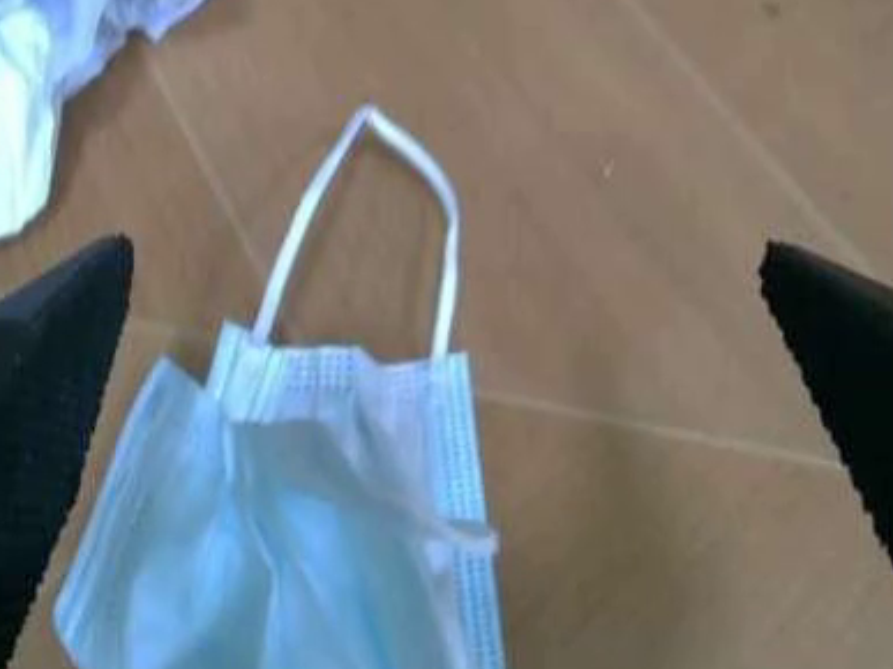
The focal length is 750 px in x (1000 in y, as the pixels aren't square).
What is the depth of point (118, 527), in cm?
19.8
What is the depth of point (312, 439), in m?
0.202
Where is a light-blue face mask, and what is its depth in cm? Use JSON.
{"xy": [305, 614], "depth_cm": 18.6}
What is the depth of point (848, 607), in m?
0.199
